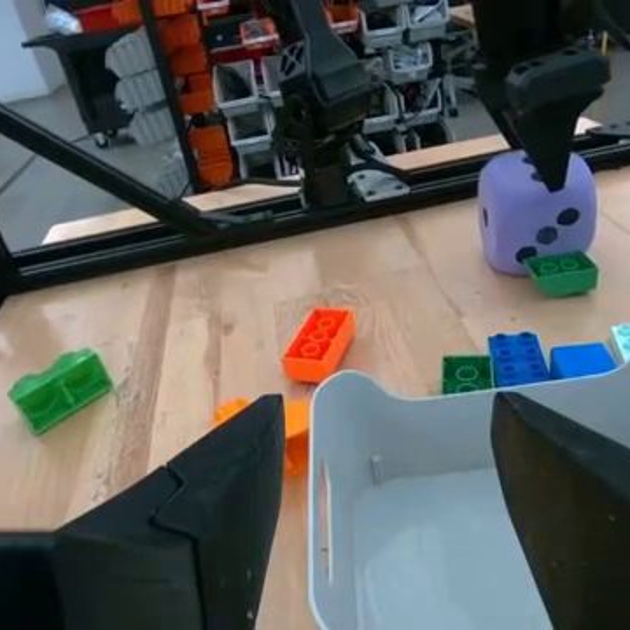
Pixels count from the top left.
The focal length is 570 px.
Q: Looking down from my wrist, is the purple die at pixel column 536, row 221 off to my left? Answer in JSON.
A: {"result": false}
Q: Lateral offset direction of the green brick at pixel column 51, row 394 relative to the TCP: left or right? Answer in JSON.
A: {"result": "left"}
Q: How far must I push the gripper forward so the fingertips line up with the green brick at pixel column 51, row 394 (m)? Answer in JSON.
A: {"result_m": 0.261}
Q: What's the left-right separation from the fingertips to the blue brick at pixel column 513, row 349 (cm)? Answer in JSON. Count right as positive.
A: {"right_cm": 10.3}
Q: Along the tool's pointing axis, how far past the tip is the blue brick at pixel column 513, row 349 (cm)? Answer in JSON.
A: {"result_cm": 23.1}
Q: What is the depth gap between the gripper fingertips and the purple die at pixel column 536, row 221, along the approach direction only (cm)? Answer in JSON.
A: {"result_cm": 35.3}
